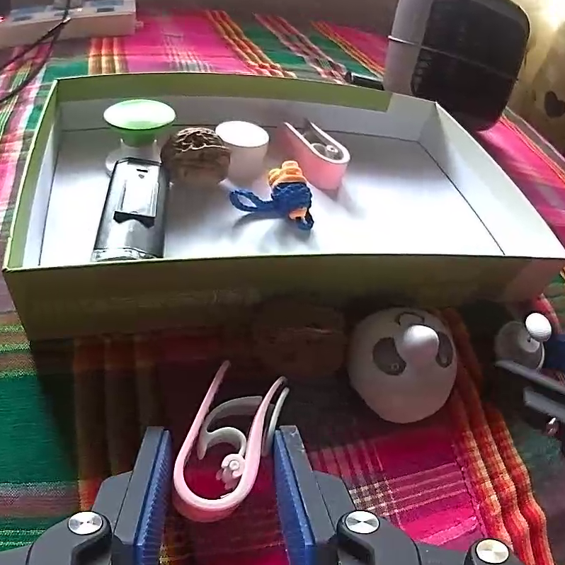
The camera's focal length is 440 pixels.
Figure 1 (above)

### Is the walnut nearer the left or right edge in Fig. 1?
Left.

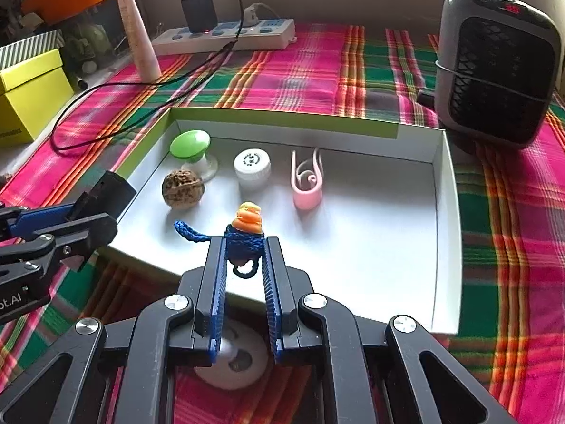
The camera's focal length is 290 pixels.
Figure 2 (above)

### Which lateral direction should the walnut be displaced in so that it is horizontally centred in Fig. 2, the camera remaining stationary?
Right.

